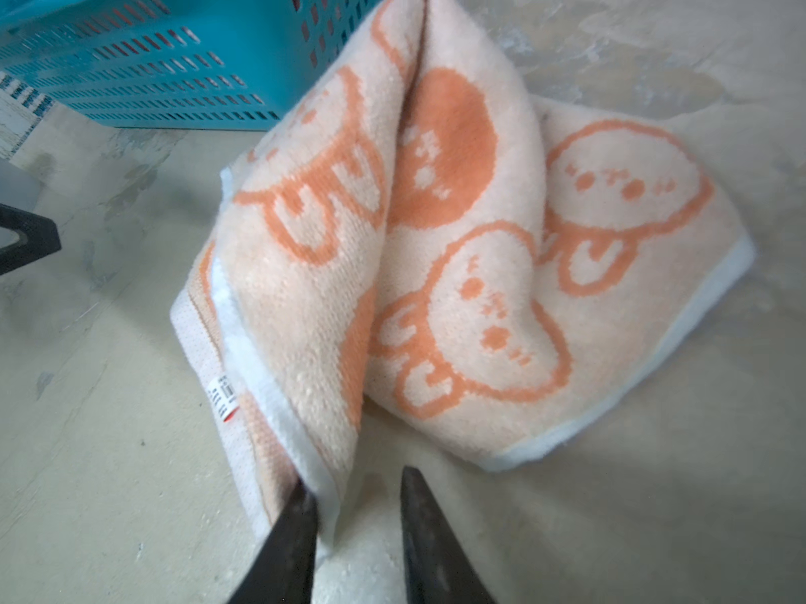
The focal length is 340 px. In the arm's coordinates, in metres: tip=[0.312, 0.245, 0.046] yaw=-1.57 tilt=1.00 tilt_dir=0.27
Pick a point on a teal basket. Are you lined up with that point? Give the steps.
Teal basket: pixel (141, 63)
Going straight down, the gripper lands at: (356, 491)
Error right in the image ≈ -0.109 m
Error up in the image ≈ 0.194 m
Image right, in the arm's axes = (cos(yaw), sin(yaw)) = (cos(-1.57), sin(-1.57)) = (0.001, -1.000)
Image up, in the arm's axes = (-sin(yaw), cos(yaw)) = (1.000, 0.001)
Move = error right · image right + error up · image up = -0.109 · (0.001, -1.000) + 0.194 · (1.000, 0.001) = (0.194, 0.109) m
Target = tip + move = (0.312, 0.245) + (0.194, 0.109) = (0.506, 0.354) m
Distance to move = √(0.194² + 0.109²) = 0.223 m
Lined up (within 0.02 m)? 0.223 ≥ 0.02, so no
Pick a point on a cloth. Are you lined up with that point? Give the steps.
Cloth: pixel (471, 247)
Going straight down, the gripper lands at: (356, 491)
Error right in the image ≈ 0.041 m
Error up in the image ≈ 0.062 m
Image right, in the arm's axes = (cos(yaw), sin(yaw)) = (cos(-1.57), sin(-1.57)) = (0.001, -1.000)
Image up, in the arm's axes = (-sin(yaw), cos(yaw)) = (1.000, 0.001)
Move = error right · image right + error up · image up = 0.041 · (0.001, -1.000) + 0.062 · (1.000, 0.001) = (0.062, -0.041) m
Target = tip + move = (0.312, 0.245) + (0.062, -0.041) = (0.374, 0.204) m
Distance to move = √(0.062² + (-0.041)²) = 0.074 m
Lined up (within 0.02 m)? 0.074 ≥ 0.02, so no
